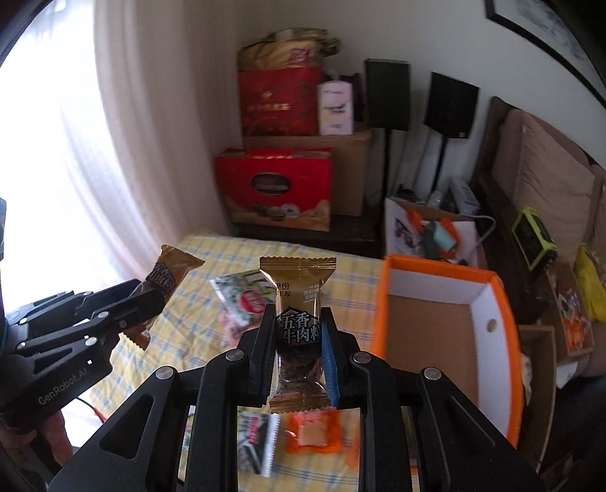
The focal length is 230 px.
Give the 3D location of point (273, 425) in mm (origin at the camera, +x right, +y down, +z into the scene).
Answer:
(-25, 182, 193)

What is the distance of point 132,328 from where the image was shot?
4.71 inches

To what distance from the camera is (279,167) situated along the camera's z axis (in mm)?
571

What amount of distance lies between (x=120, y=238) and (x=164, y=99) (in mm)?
289

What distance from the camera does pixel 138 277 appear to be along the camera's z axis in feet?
1.564

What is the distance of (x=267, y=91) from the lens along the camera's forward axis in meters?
0.523

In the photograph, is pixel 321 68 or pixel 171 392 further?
pixel 321 68

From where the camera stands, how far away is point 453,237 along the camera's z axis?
1.953 feet

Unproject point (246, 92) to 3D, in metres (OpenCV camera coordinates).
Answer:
(-0.141, -0.446, 0.531)

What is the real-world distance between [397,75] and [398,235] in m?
0.470

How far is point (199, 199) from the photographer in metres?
0.507

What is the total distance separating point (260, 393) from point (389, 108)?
0.742 meters

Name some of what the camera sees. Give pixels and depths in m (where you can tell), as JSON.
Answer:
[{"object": "orange box", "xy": [508, 341]}, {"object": "orange packet", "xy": [313, 435], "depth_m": 0.187}]

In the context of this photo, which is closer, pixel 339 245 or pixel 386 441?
pixel 386 441

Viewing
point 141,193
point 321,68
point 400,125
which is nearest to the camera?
point 141,193

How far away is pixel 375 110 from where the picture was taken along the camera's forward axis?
58.1 centimetres

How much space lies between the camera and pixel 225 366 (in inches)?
2.80

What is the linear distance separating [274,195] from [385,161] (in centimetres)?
43.4
